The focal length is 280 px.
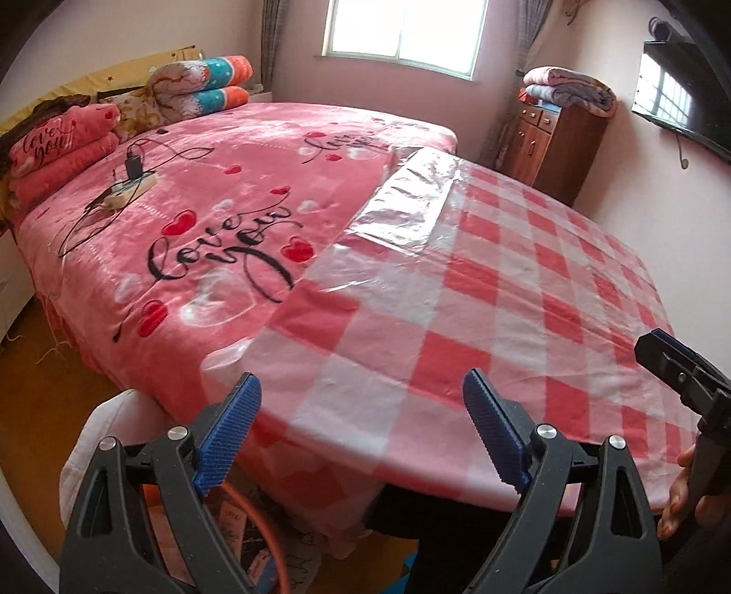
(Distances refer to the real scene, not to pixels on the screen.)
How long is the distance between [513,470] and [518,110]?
8.522ft

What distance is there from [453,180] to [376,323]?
13.27 inches

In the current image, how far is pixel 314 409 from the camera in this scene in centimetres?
15.9

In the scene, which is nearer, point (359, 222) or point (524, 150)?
point (359, 222)

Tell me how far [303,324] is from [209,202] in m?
0.463

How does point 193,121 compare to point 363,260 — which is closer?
point 363,260

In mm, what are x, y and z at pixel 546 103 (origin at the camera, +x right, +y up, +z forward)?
(1128, 1187, 1094)

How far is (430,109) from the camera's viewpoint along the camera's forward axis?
6.671 ft

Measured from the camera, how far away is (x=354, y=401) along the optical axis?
0.166 meters

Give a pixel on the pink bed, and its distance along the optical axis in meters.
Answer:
(219, 219), 0.455 meters

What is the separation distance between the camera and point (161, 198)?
51.2 cm

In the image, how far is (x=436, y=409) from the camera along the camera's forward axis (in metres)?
0.167

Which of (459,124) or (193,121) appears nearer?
(193,121)

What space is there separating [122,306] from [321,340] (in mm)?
325

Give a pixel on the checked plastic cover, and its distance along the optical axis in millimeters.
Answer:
[502,292], 250 millimeters

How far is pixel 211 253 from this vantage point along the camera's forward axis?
377 millimetres

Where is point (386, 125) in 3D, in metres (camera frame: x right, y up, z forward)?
(0.121, 0.802, 1.112)

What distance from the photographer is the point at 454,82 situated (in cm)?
178.3

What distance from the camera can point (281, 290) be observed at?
13.57 inches
